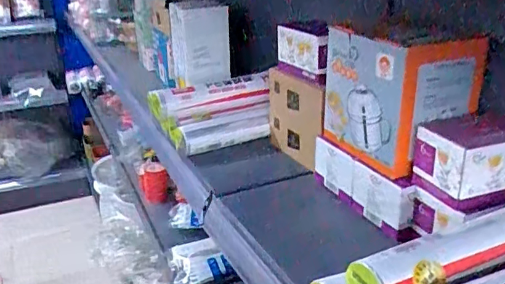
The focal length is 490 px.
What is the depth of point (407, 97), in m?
0.615
